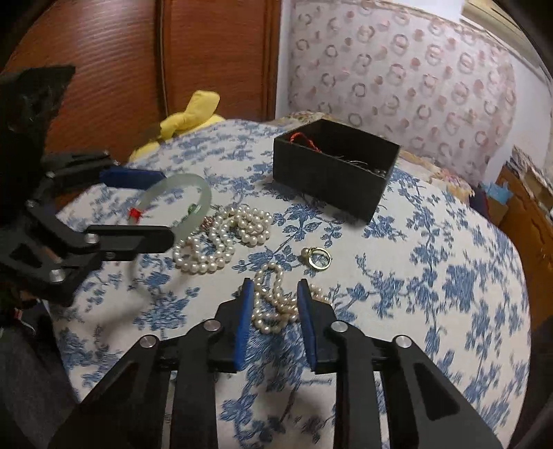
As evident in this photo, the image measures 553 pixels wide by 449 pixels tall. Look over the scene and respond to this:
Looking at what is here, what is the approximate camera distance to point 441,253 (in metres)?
0.185

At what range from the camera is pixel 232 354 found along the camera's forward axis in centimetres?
6.6

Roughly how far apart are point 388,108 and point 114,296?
2.181 metres

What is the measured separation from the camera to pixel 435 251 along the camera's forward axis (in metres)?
0.187

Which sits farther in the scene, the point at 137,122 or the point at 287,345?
the point at 137,122

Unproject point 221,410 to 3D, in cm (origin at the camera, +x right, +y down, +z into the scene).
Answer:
(-3.3, 11.0, 9.5)

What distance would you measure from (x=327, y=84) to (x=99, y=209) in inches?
86.13

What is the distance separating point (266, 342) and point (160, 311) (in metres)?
0.084

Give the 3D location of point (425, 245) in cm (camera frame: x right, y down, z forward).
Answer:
(16.5, 1.4, 19.3)

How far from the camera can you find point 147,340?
64 mm

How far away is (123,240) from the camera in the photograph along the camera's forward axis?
92mm

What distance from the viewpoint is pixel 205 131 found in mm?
399

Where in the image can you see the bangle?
(204,193)

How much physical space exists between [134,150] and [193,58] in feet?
1.770

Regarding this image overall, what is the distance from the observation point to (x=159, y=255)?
0.176 meters

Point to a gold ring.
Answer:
[318, 257]

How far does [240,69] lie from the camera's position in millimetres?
910

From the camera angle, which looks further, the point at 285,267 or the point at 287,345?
the point at 285,267

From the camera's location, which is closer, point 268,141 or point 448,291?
point 448,291
